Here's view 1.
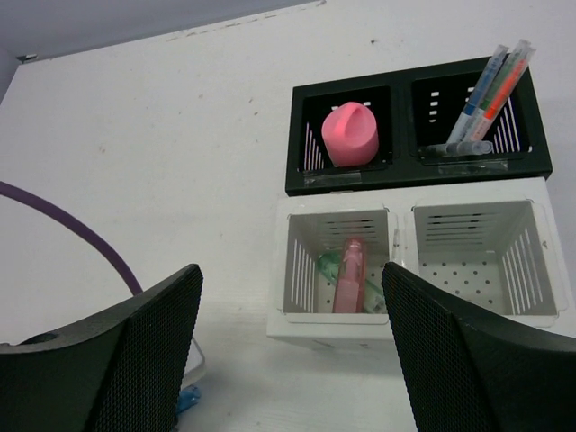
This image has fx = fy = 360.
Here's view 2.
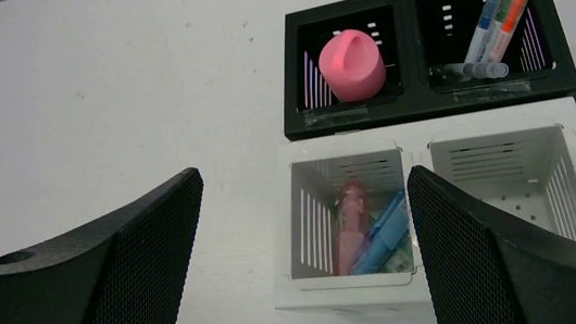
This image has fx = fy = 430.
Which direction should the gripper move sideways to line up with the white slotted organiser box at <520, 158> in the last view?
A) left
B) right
B)
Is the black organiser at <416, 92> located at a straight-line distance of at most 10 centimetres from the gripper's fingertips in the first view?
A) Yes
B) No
B)
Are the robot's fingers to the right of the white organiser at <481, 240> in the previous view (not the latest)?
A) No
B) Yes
A)
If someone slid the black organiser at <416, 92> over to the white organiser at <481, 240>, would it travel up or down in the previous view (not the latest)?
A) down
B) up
A)
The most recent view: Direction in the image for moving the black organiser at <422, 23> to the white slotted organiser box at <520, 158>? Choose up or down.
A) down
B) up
A)
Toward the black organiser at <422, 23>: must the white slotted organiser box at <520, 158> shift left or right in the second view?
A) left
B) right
A)
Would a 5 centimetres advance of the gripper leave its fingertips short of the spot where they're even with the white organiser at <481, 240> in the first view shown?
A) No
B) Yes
B)
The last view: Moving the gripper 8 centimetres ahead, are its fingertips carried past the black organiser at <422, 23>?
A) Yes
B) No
B)
